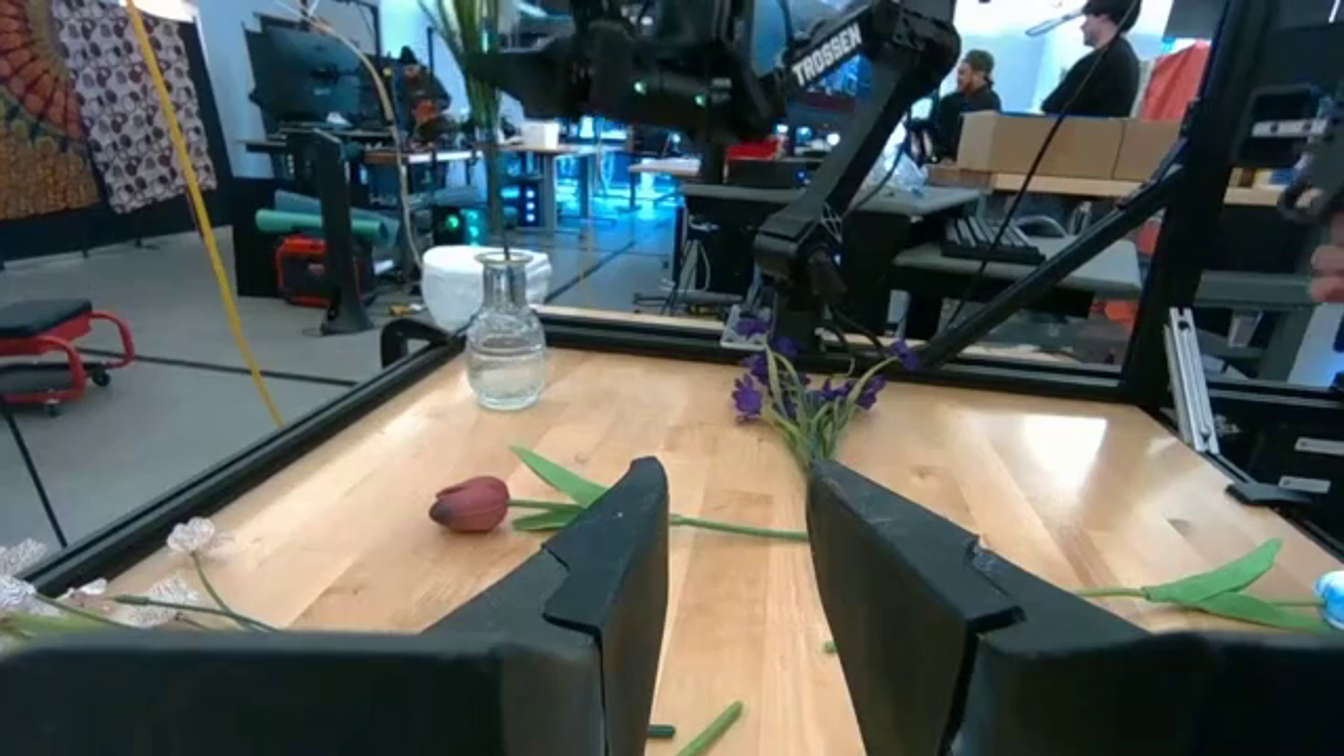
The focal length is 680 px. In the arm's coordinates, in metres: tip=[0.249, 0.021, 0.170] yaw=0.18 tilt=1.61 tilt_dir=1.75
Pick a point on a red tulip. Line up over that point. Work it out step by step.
Red tulip: pixel (469, 511)
Where the gripper would land: below the image
Error right in the image ≈ -0.130 m
Error up in the image ≈ 0.267 m
Image right, in the arm's axes = (cos(yaw), sin(yaw)) = (cos(0.18), sin(0.18)) = (0.984, 0.179)
Image up, in the arm's axes = (-sin(yaw), cos(yaw)) = (-0.179, 0.984)
Move = error right × image right + error up × image up = -0.130 × (0.984, 0.179) + 0.267 × (-0.179, 0.984) = (-0.176, 0.239) m
New position = tip + move = (0.249, 0.021) + (-0.176, 0.239) = (0.073, 0.260) m
Distance to move = √((-0.176)² + 0.239²) = 0.297 m
Lined up to begin with (within 0.02 m)? 0.297 ≥ 0.02, so no
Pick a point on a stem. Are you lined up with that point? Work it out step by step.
Stem: pixel (729, 528)
Where the gripper would land: below the image
Error right in the image ≈ 0.028 m
Error up in the image ≈ 0.285 m
Image right, in the arm's axes = (cos(yaw), sin(yaw)) = (cos(0.18), sin(0.18)) = (0.984, 0.179)
Image up, in the arm's axes = (-sin(yaw), cos(yaw)) = (-0.179, 0.984)
Move = error right × image right + error up × image up = 0.028 × (0.984, 0.179) + 0.285 × (-0.179, 0.984) = (-0.023, 0.285) m
New position = tip + move = (0.249, 0.021) + (-0.023, 0.285) = (0.226, 0.306) m
Distance to move = √((-0.023)² + 0.285²) = 0.286 m
Lined up (within 0.02 m)? 0.286 ≥ 0.02, so no
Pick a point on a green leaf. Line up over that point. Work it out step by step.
Green leaf: pixel (568, 481)
Where the gripper would land: below the image
Error right in the image ≈ -0.081 m
Error up in the image ≈ 0.332 m
Image right, in the arm's axes = (cos(yaw), sin(yaw)) = (cos(0.18), sin(0.18)) = (0.984, 0.179)
Image up, in the arm's axes = (-sin(yaw), cos(yaw)) = (-0.179, 0.984)
Move = error right × image right + error up × image up = -0.081 × (0.984, 0.179) + 0.332 × (-0.179, 0.984) = (-0.139, 0.312) m
New position = tip + move = (0.249, 0.021) + (-0.139, 0.312) = (0.110, 0.333) m
Distance to move = √((-0.139)² + 0.312²) = 0.342 m
Lined up to begin with (within 0.02 m)? 0.342 ≥ 0.02, so no
